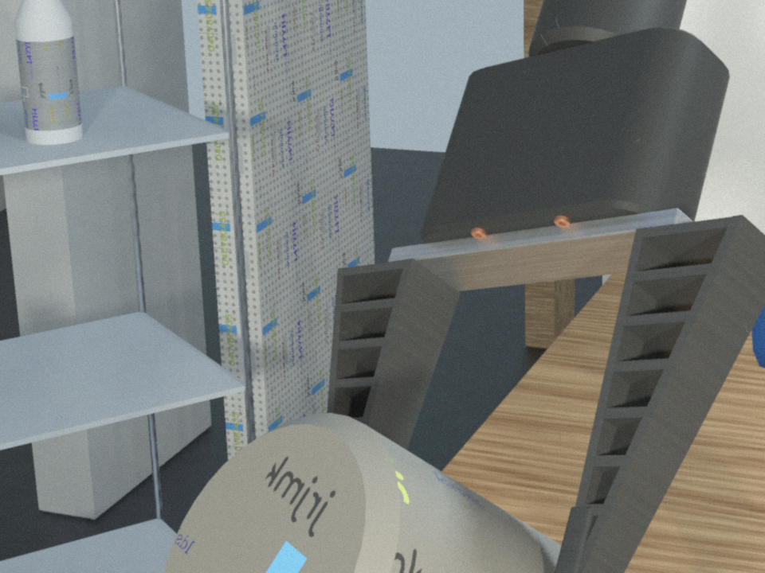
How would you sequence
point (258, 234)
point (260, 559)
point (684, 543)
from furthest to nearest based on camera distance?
point (258, 234) > point (684, 543) > point (260, 559)

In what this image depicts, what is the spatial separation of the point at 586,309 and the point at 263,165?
1103 mm

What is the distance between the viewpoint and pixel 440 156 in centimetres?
525.8

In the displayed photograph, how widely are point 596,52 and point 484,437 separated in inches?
22.30

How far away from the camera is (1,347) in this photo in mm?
2040

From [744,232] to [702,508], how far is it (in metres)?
0.53

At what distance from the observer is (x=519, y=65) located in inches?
21.58

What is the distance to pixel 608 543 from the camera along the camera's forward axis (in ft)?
1.46

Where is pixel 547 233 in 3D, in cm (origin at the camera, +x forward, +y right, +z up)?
(50.9, 5.0, 1.6)

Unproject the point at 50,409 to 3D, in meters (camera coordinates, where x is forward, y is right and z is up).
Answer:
(1.848, -0.364, -0.135)

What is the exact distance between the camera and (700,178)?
50.4 cm

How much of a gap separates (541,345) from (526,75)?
310.6cm

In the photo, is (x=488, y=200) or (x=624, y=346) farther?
(x=488, y=200)

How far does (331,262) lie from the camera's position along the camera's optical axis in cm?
257.4

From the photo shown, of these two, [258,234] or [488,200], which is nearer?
[488,200]

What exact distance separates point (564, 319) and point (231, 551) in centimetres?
326.1

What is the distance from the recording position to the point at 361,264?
2687 mm

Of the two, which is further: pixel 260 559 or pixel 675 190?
pixel 675 190

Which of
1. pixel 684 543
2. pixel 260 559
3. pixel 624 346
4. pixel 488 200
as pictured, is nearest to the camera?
pixel 260 559

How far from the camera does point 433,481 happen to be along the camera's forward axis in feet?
1.44

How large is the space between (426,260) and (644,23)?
0.336 ft

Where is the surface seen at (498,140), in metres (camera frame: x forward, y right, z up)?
(0.537, 0.037, 0.047)

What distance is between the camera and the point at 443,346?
12.024ft
